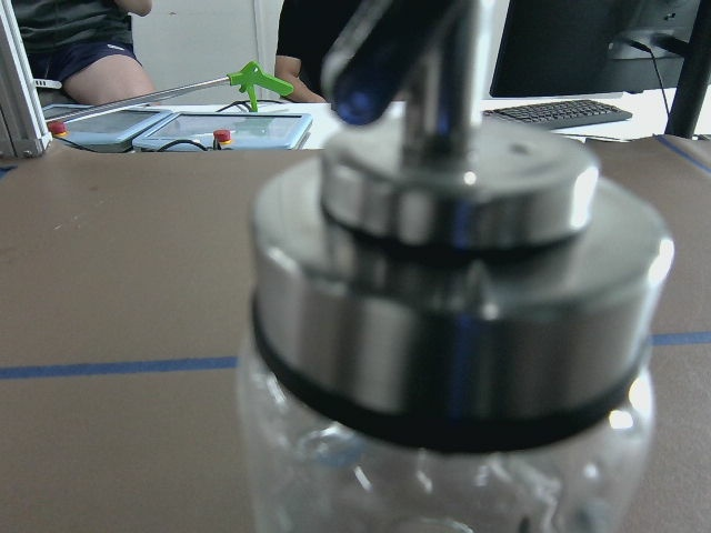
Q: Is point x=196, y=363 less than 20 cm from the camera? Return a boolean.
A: false
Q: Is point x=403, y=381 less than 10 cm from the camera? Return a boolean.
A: false
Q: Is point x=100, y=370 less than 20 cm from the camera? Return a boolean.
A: false
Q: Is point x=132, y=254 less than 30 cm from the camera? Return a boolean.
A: false
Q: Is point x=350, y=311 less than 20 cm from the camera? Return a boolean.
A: false
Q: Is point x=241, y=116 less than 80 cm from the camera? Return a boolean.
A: false
